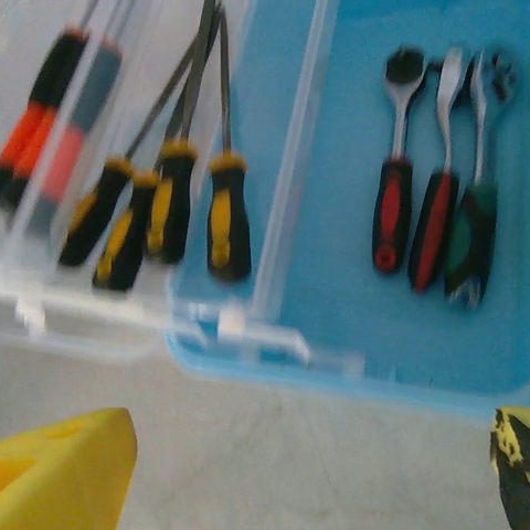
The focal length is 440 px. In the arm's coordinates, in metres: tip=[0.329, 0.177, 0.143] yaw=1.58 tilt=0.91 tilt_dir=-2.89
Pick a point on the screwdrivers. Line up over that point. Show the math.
Screwdrivers: pixel (168, 211)
Where the gripper would land: (394, 444)
Error right in the image: about -0.076 m
Error up in the image: about 0.093 m
Image right, in the arm's axes = (cos(yaw), sin(yaw)) = (cos(1.58), sin(1.58)) = (-0.009, 1.000)
Image up, in the arm's axes = (-sin(yaw), cos(yaw)) = (-1.000, -0.009)
Move = error right * image right + error up * image up = -0.076 * (-0.009, 1.000) + 0.093 * (-1.000, -0.009) = (-0.092, -0.077) m
Goal = tip + move = (0.329, 0.177) + (-0.092, -0.077) = (0.237, 0.100) m
Length of the move = sqrt((-0.092)^2 + (-0.077)^2) = 0.120 m
Already lined up (within 0.02 m)? 0.120 >= 0.02, so no
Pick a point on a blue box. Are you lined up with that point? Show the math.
Blue box: pixel (321, 166)
Where the gripper would land: (394, 444)
Error right in the image: about -0.028 m
Error up in the image: about 0.163 m
Image right, in the arm's axes = (cos(yaw), sin(yaw)) = (cos(1.58), sin(1.58)) = (-0.009, 1.000)
Image up, in the arm's axes = (-sin(yaw), cos(yaw)) = (-1.000, -0.009)
Move = error right * image right + error up * image up = -0.028 * (-0.009, 1.000) + 0.163 * (-1.000, -0.009) = (-0.163, -0.029) m
Goal = tip + move = (0.329, 0.177) + (-0.163, -0.029) = (0.166, 0.148) m
Length of the move = sqrt((-0.163)^2 + (-0.029)^2) = 0.166 m
Lined up (within 0.02 m)? 0.166 >= 0.02, so no
